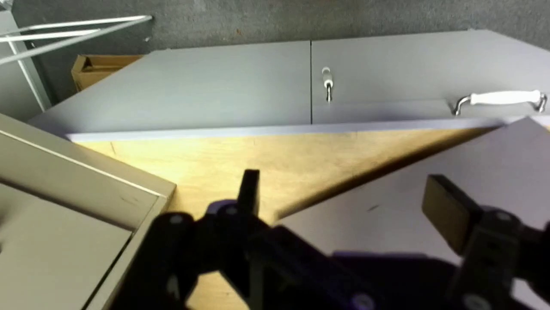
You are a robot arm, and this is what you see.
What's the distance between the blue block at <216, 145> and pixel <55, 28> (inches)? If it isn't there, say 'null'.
null
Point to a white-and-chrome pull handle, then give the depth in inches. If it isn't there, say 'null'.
<505, 98>, 20.8 in
